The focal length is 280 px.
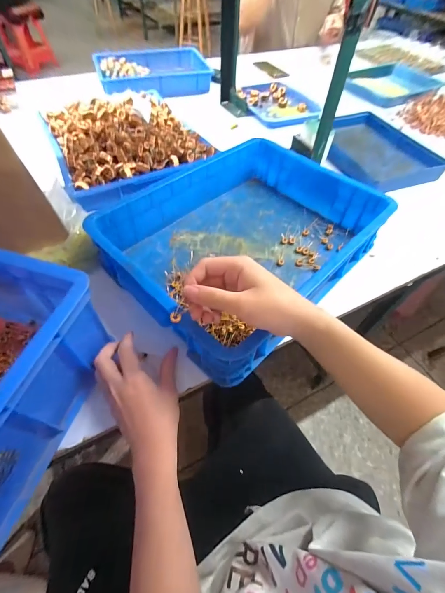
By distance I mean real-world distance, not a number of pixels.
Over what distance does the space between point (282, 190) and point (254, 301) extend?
43.8 centimetres

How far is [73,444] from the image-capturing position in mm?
334

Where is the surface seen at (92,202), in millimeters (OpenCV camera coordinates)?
(-258, -187, 560)

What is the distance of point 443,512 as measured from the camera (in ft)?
0.759

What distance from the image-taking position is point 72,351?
1.035ft

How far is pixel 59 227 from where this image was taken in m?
0.453

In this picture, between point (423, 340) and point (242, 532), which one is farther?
point (423, 340)

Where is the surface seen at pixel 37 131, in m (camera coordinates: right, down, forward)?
(-0.546, -0.488, 0.829)

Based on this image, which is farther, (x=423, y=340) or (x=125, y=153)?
(x=423, y=340)

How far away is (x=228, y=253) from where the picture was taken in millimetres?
520

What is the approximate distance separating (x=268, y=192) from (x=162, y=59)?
81.3 centimetres

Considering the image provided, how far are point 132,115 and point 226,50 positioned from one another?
0.401 meters

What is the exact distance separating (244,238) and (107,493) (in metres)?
0.476

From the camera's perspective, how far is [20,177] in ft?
1.259

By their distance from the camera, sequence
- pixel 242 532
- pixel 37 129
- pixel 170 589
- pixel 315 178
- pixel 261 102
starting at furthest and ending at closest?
1. pixel 261 102
2. pixel 37 129
3. pixel 315 178
4. pixel 242 532
5. pixel 170 589

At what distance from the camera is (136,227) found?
19.30 inches

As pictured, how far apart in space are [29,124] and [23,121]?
0.018 meters

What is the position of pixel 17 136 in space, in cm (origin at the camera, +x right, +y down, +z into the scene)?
(-58.0, -45.2, 79.4)

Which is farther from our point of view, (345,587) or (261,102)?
(261,102)

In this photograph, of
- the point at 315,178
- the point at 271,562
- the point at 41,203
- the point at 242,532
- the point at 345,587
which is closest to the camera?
the point at 345,587

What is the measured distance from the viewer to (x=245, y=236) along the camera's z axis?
542mm

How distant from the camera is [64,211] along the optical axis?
459mm

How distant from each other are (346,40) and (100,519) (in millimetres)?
868
